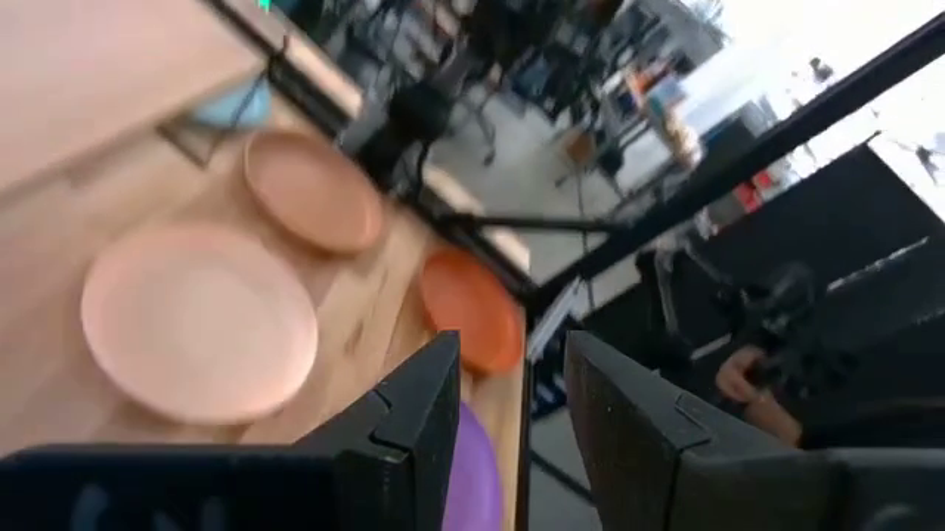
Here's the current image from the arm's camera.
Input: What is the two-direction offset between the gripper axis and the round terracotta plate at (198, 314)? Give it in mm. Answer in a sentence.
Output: Go 249 mm left and 121 mm down.
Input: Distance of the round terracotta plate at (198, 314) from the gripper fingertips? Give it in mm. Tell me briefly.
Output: Around 389 mm, I'd say.
